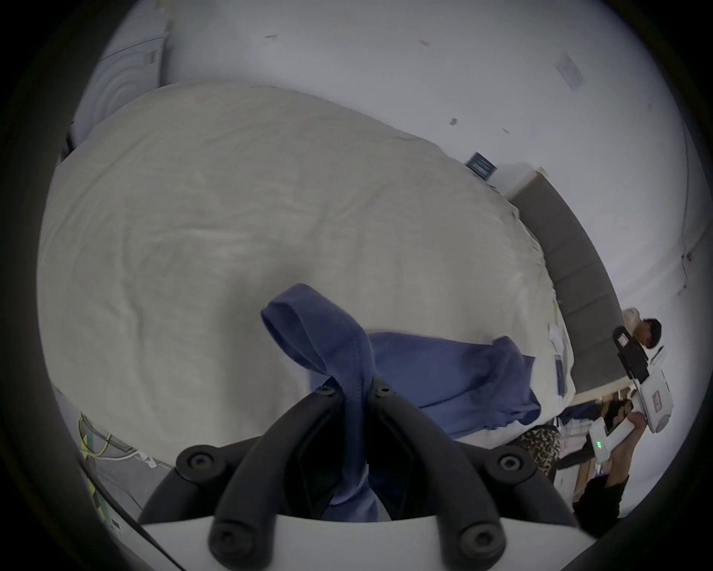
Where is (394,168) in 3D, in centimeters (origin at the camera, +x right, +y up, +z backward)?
(10.5, 33.2, -53.0)

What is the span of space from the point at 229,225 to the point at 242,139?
0.273 metres

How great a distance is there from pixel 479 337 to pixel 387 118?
1.036 meters

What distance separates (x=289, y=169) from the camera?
36.1 cm

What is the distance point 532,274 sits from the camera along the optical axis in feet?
2.059

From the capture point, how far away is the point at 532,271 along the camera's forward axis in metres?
0.640

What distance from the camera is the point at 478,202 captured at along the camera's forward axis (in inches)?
27.24

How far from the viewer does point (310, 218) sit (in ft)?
1.076

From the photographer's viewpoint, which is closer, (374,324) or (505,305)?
(374,324)

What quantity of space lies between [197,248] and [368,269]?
25.9 cm

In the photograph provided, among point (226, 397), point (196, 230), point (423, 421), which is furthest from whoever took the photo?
point (196, 230)

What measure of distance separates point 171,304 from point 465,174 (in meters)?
1.127

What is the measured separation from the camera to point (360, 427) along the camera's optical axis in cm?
8.3

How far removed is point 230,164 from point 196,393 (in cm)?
38.5

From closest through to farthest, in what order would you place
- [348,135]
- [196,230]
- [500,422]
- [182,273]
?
[182,273] → [196,230] → [500,422] → [348,135]

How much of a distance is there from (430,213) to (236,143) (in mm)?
490

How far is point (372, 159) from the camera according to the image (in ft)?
1.662

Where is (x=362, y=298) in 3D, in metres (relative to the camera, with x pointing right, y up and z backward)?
(0.007, -0.018, -0.304)

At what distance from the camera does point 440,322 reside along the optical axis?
35.2cm

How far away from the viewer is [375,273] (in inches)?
13.18

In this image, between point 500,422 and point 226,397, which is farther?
point 500,422

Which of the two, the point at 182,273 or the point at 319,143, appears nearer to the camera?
the point at 182,273

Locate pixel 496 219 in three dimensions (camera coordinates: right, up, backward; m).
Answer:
(0.556, 0.265, -0.697)
